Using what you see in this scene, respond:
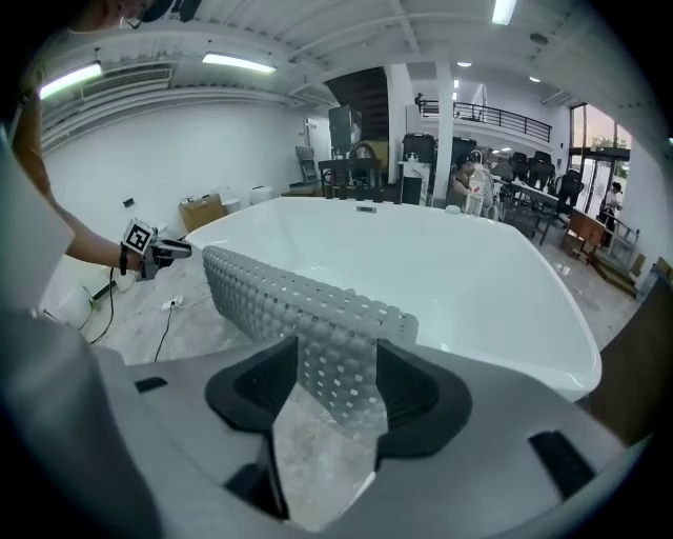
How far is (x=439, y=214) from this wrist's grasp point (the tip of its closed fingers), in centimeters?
73.0

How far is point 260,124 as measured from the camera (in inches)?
105.67

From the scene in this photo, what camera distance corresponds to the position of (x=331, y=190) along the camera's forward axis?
117.15 inches

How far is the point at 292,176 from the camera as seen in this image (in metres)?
3.895

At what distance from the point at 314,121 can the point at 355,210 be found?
497.6 cm

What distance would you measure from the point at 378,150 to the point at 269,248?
2579 mm

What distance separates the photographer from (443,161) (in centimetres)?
187.3

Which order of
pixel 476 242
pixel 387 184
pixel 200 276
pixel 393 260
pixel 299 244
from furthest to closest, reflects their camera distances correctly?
pixel 387 184 > pixel 200 276 > pixel 299 244 > pixel 393 260 > pixel 476 242

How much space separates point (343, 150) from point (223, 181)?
242.8cm

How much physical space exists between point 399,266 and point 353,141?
3061 mm

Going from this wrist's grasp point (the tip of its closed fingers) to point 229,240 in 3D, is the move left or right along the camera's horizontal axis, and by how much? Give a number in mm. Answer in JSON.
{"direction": "left", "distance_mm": 625}

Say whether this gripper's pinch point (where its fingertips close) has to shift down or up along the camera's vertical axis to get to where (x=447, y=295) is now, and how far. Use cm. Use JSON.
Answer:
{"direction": "down", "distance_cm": 11.0}

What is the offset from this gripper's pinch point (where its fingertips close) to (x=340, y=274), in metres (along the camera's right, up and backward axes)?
(0.028, -0.021, -0.877)

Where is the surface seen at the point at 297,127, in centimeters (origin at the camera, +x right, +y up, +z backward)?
(-106.3, 360.1, -344.4)

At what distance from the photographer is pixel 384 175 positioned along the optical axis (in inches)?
108.97

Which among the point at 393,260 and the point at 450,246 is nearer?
the point at 450,246

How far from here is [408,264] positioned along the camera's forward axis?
75.2cm

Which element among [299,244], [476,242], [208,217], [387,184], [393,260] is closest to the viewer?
[476,242]

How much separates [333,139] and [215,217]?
2.660 m

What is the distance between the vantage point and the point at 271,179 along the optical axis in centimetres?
343.2

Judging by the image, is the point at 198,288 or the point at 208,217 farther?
the point at 208,217

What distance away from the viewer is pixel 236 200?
2.493m

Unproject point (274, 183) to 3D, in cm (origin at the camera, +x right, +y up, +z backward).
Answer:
(-152.3, 193.8, -354.7)

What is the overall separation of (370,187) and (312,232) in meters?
2.109

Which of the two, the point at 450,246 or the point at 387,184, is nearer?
the point at 450,246

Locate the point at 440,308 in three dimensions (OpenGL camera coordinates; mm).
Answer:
(510, -231, -688)

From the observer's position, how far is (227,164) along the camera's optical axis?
250.3cm
